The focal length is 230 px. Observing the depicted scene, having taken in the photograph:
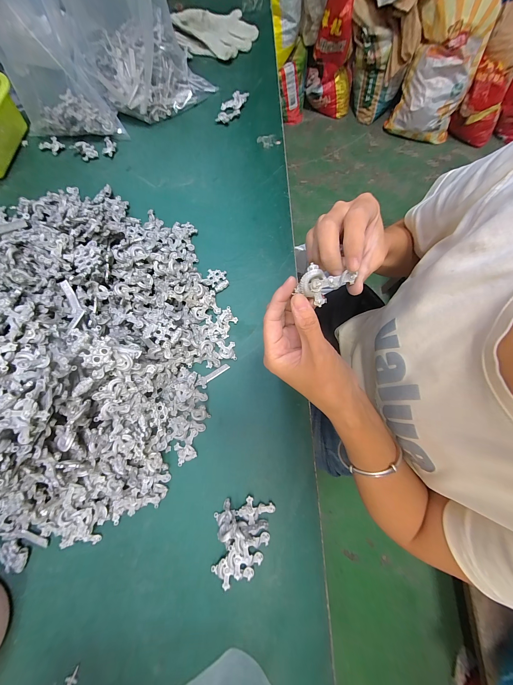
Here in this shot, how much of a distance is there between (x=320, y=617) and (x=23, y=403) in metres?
0.421

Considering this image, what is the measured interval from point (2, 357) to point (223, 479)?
292 millimetres

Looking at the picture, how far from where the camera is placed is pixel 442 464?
0.212 meters

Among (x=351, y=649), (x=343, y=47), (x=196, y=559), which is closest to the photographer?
(x=196, y=559)

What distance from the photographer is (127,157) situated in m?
0.463

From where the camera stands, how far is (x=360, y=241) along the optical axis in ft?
0.559

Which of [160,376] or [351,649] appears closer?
[160,376]

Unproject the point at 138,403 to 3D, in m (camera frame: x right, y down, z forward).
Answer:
(-0.151, 0.078, 0.298)

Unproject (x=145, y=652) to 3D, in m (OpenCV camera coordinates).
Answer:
(-0.137, 0.380, 0.287)

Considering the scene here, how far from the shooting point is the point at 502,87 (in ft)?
3.919

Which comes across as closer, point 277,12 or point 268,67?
point 268,67

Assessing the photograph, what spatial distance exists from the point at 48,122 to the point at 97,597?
80.6 centimetres

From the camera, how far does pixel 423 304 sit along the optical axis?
8.93 inches

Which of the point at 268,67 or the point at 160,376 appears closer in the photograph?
the point at 160,376

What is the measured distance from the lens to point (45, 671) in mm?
286

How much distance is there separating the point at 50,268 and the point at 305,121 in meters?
1.829

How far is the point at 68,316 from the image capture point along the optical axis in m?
0.293

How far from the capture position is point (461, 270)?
0.200 m

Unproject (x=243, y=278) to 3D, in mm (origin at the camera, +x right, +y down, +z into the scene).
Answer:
(-22, -108, 396)

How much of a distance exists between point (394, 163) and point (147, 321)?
174.1 centimetres

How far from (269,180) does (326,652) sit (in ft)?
2.304

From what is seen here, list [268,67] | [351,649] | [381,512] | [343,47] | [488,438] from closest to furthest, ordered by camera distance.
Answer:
[488,438] < [381,512] < [268,67] < [351,649] < [343,47]

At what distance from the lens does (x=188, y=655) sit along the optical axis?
28.5cm
